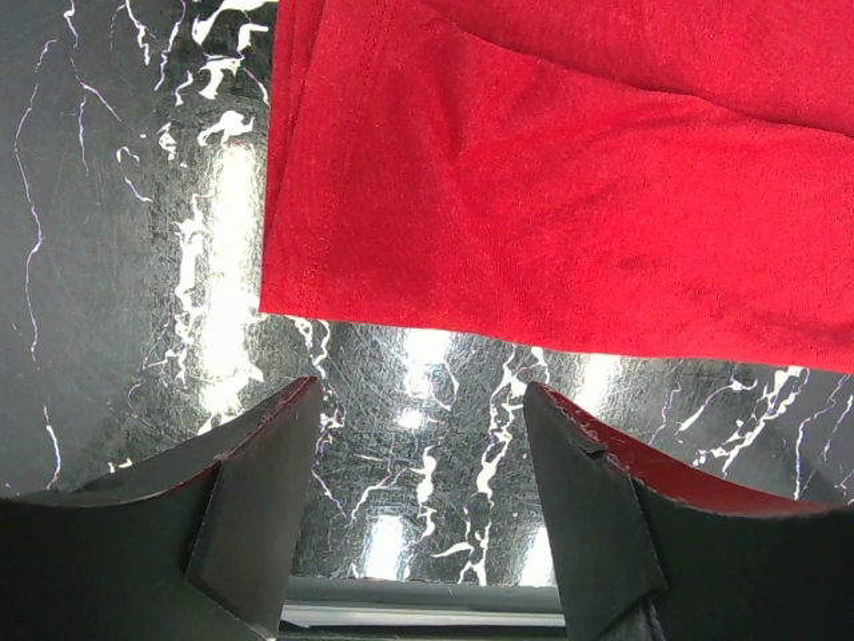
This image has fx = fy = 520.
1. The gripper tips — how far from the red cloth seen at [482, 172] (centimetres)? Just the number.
12
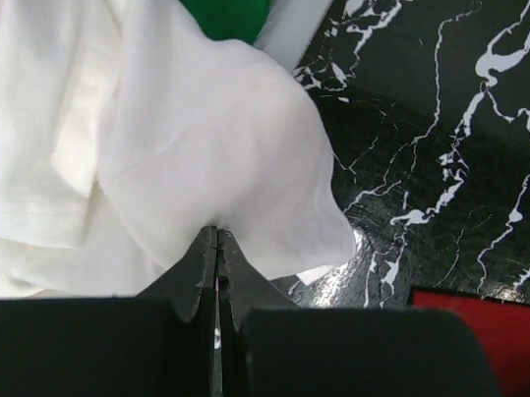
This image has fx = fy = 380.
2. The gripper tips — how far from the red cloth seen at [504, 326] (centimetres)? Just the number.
12
